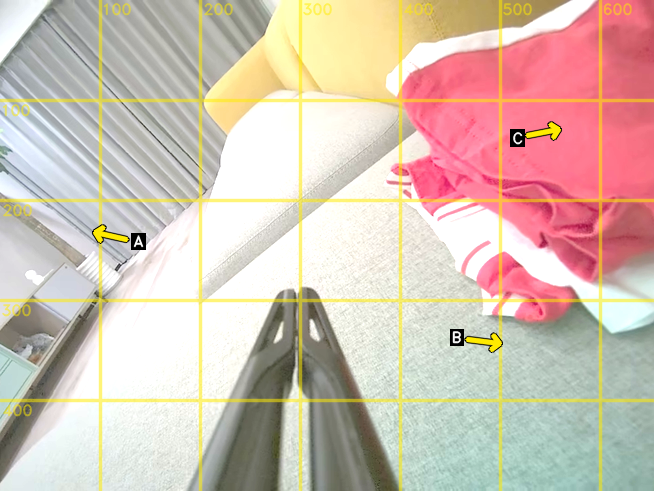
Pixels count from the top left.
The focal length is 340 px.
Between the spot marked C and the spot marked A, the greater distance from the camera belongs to the spot marked A.
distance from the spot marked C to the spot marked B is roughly 96 mm
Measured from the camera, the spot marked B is 162 mm away.
